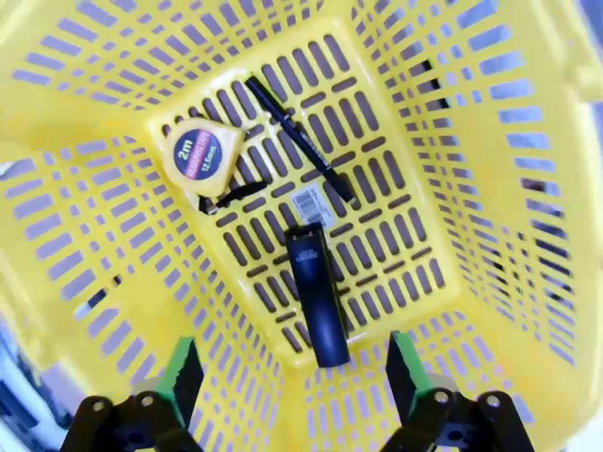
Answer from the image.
Hit the yellow basket at <448, 107> sideways toward the farthest side edge of the frame. Which way is that, left or right?

left

From the middle of the image, which direction, left or right, should a sideways sweep go so that it meets the yellow basket at <448, 107> on its way to the border?

right

